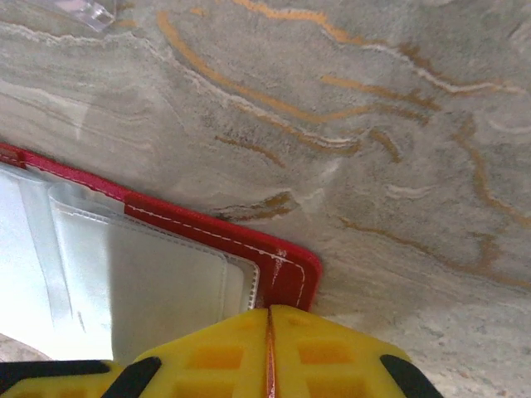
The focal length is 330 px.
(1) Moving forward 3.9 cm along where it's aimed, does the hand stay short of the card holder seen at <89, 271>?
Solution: No
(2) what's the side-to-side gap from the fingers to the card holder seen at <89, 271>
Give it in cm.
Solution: left: 6.1
